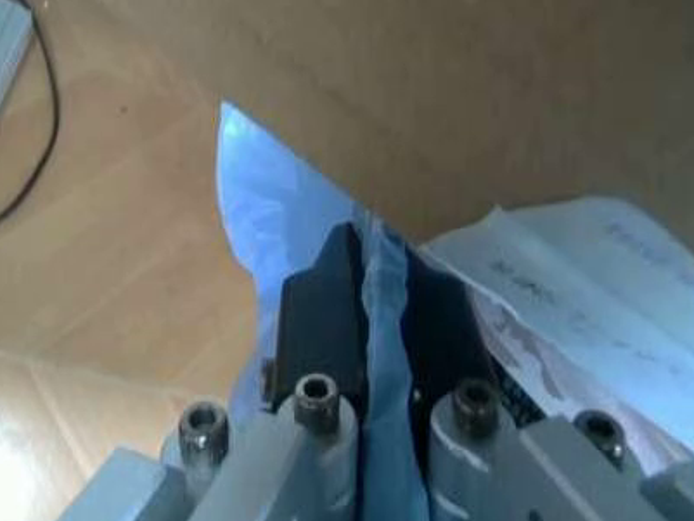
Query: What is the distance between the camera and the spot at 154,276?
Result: 35.4in
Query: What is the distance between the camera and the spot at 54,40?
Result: 36.4in
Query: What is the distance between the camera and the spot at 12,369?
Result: 30.8in
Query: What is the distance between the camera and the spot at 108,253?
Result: 34.5in
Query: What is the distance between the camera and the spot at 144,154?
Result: 37.0in
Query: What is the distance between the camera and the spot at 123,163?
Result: 36.3in
